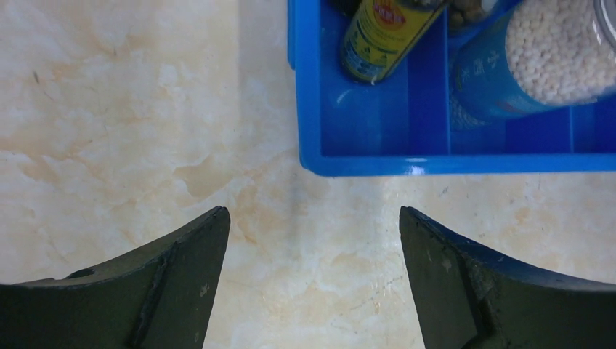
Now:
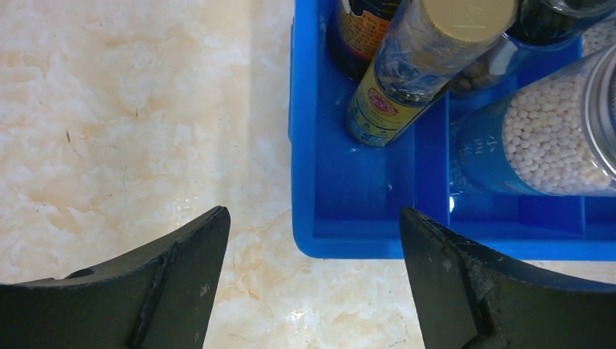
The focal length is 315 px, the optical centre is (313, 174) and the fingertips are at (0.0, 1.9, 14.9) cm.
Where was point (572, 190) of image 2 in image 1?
[571, 97]
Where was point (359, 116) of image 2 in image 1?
[359, 41]
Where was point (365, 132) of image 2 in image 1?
[364, 61]
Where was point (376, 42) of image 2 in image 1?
out of view
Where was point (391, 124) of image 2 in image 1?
[395, 43]
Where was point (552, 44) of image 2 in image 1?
out of view
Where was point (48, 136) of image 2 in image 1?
[12, 77]
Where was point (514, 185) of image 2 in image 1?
[514, 101]
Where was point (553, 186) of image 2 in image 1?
[553, 94]
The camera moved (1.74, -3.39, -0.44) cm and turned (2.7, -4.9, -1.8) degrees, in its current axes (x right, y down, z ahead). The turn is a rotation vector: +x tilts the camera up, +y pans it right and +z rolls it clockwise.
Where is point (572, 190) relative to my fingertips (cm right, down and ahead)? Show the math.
In image 1: (571, 97)
Lens distortion: small
Corrected for the turn = (571, 97) rotated by (-2.7, 4.9, 1.8) degrees = (619, 116)
Disparity in y = 116 - 190 = -74 px
Pixels from centre = 116 - 174 = -58 px
Depth = (focal length * move down - pixels from centre * move ahead) / disparity = (315 * (-3.39) - (-58) * (-0.44)) / (-74) = (-1067.85 - 25.52) / (-74) = -1093.37 / (-74) = 14.8 cm
Right of the camera ~ 12.4 cm
Down from the camera ~ 0.7 cm
Offset = (right, down, depth) - fingertips = (12.4, 0.7, 14.8) - (0.0, 1.9, 14.9) = (12.4, -1.2, -0.1) cm
Would closing now pinch that exact spot? no
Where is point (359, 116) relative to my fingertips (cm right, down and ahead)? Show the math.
In image 1: (359, 41)
Lens distortion: small
Corrected for the turn = (359, 41) rotated by (-2.7, 4.9, 1.8) degrees = (390, 58)
Disparity in y = 58 - 116 = -58 px
Pixels from centre = 58 - 174 = -116 px
Depth = (focal length * move down - pixels from centre * move ahead) / disparity = (315 * (-3.39) - (-116) * (-0.44)) / (-58) = (-1067.85 - 51.04) / (-58) = -1118.89 / (-58) = 19.3 cm
Right of the camera = (x - centre x) * depth / focal length = (359 - 313) * 19.3 / 315 = 2.8 cm
Down from the camera = (y - centre y) * depth / focal length = (116 - 174) * 19.3 / 315 = -3.6 cm
Offset = (right, down, depth) - fingertips = (2.8, -3.6, 19.3) - (0.0, 1.9, 14.9) = (2.8, -5.5, 4.4) cm
Would closing now pinch that exact spot? no
